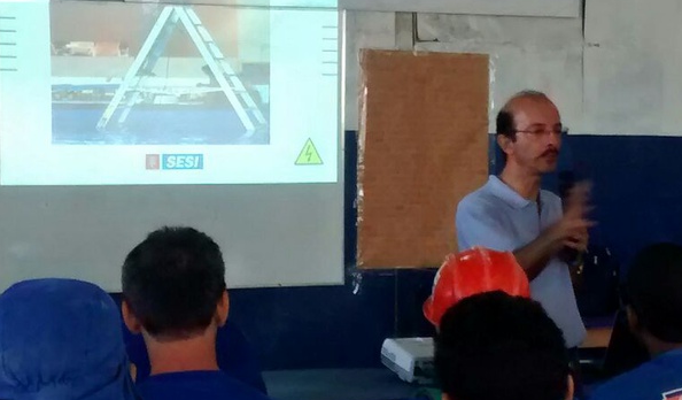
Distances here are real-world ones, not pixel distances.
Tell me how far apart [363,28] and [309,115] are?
42cm

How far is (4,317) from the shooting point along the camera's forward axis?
1112 millimetres

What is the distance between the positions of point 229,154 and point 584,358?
1.66 metres

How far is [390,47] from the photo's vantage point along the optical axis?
3879mm

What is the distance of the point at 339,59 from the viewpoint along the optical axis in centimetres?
381

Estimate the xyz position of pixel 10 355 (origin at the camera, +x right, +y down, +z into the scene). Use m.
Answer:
(-0.37, 0.18, 1.10)

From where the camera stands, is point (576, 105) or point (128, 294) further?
point (576, 105)

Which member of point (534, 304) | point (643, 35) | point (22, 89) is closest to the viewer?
point (534, 304)

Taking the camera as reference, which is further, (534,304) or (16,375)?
(534,304)

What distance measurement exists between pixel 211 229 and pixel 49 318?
8.68ft

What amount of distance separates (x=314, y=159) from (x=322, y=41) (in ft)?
1.52

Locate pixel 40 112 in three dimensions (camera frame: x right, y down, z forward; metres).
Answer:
(-1.10, -0.32, 3.54)

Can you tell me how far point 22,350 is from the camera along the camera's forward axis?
3.60ft

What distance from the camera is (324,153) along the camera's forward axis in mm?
3833

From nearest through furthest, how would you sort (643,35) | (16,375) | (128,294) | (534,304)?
(16,375)
(534,304)
(128,294)
(643,35)

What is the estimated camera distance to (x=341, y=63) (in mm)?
3815

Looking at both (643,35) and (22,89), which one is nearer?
(22,89)

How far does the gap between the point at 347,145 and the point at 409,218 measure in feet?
1.31

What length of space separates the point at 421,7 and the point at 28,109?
5.20 feet

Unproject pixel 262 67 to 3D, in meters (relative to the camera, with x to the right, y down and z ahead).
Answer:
(-0.31, -0.52, 3.74)

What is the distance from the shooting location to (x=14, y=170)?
11.7 ft

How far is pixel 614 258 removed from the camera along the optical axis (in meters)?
4.12

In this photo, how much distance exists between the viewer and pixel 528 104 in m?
3.09
